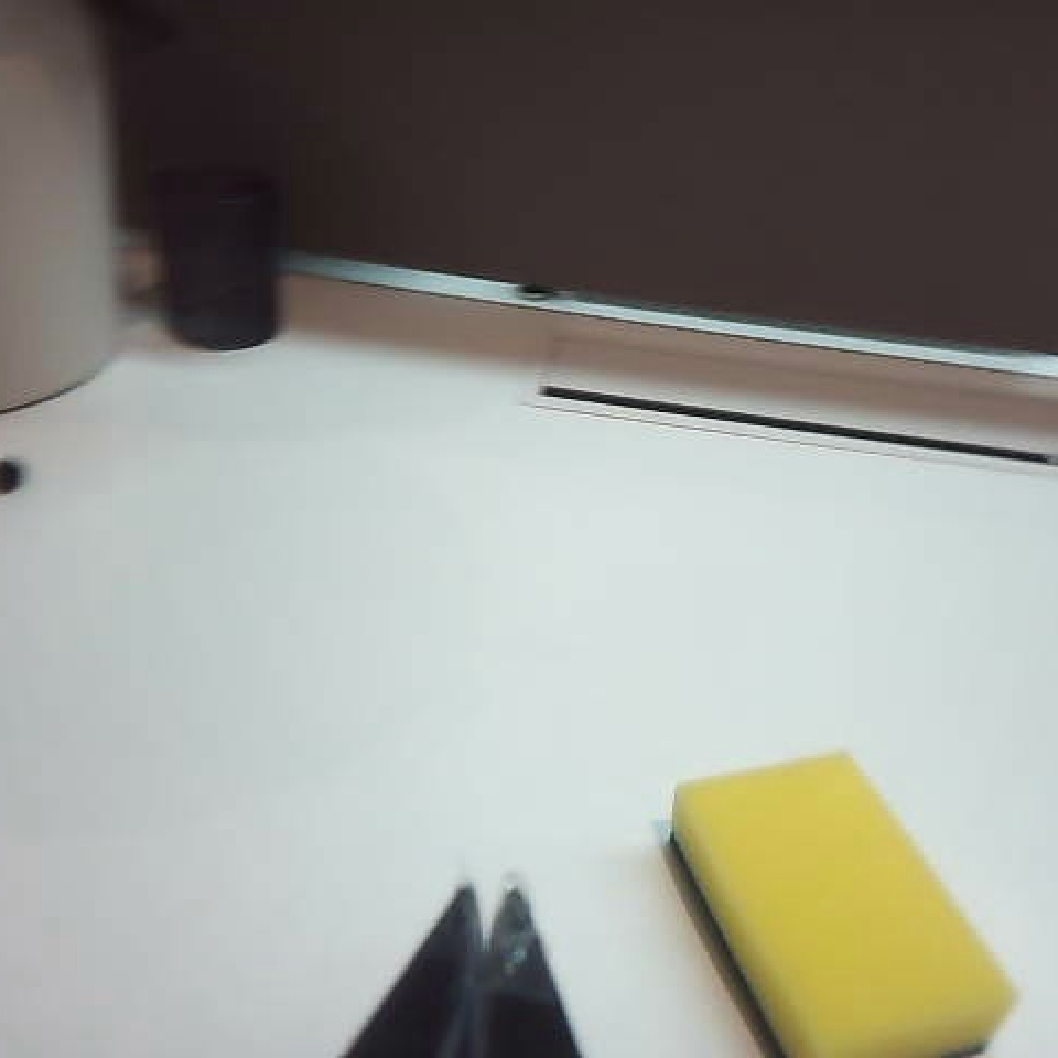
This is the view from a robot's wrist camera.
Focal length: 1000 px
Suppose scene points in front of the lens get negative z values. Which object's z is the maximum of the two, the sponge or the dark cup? The sponge.
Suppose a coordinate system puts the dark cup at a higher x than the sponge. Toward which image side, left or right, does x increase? Left.
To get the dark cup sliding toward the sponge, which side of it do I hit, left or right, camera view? Left.
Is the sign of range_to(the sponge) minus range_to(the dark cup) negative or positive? Negative.
